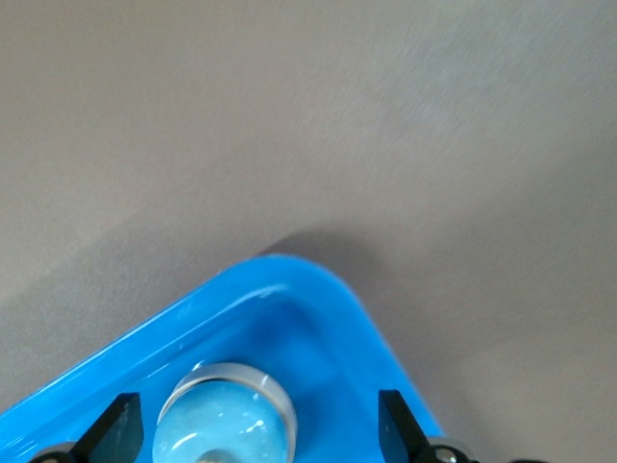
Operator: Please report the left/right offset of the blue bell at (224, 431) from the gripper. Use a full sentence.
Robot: Lining my fingers up with the blue bell at (224, 431) takes a sideways move of 1.4 centimeters left.
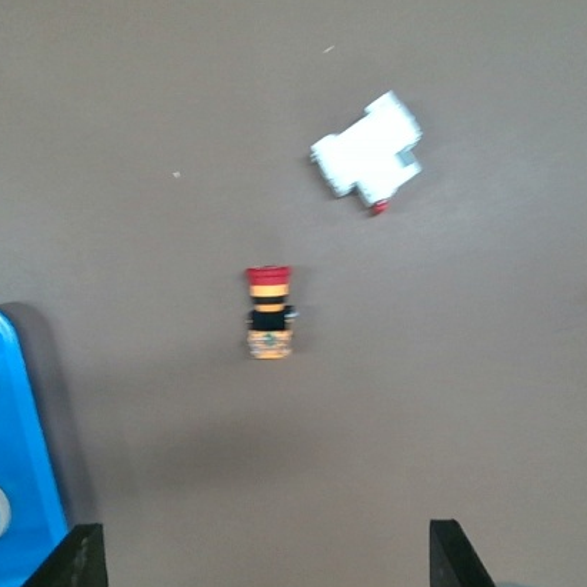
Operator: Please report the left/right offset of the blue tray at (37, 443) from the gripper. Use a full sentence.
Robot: Lining my fingers up with the blue tray at (37, 443) takes a sideways move of 21.7 centimeters left.
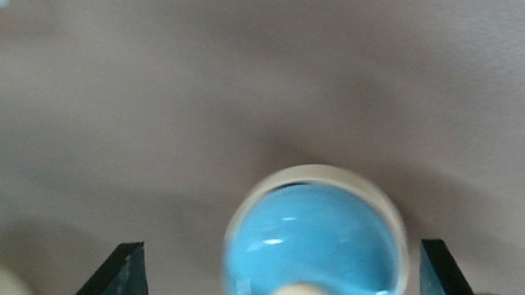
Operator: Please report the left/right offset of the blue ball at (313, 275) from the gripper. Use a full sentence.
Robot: Lining my fingers up with the blue ball at (313, 275) takes a sideways move of 1.1 centimeters right.
